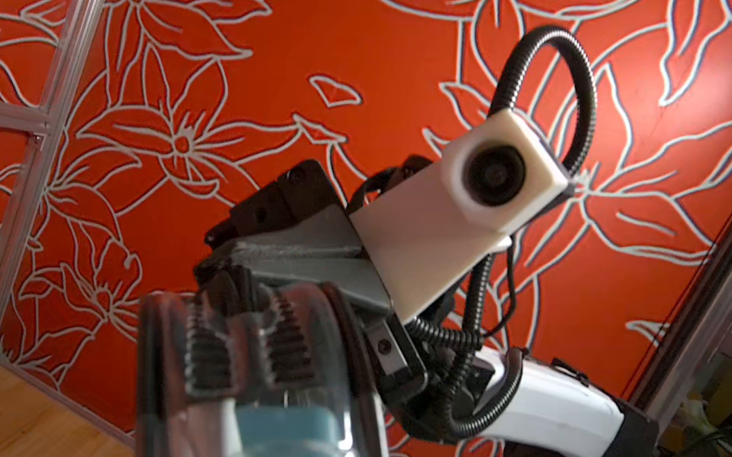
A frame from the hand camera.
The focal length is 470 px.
Looking at this photo, is pixel 235,64 or pixel 548,423 farther from where the picture was taken? -> pixel 235,64
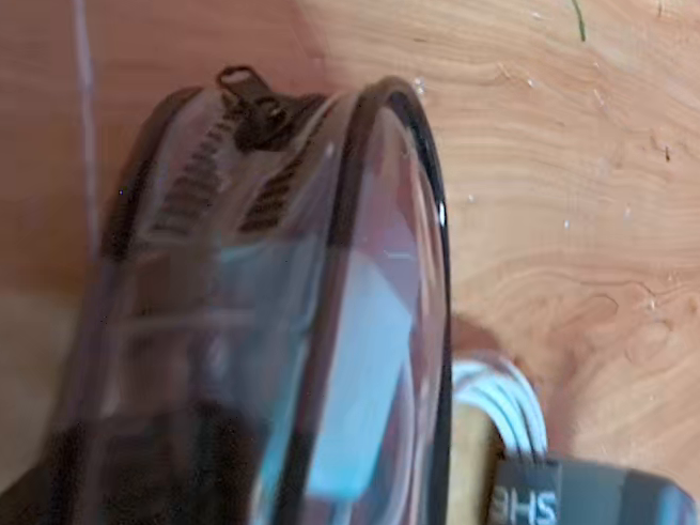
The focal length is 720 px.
Looking at this photo, is pixel 607,195 or pixel 597,498 farther from where the picture was taken? -> pixel 607,195
